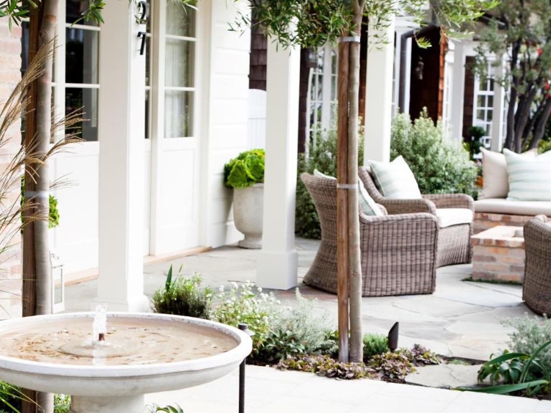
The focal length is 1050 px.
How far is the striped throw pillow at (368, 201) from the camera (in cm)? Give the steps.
Edges: (357, 180), (387, 214)
Physical size ≈ 34.7 cm
Size in the image = √((387 - 357)² + (214 - 180)²) = 45 px
Depth = focal length · physical size / size in the image = 1050 · 34.7 / 45 = 809.7 cm
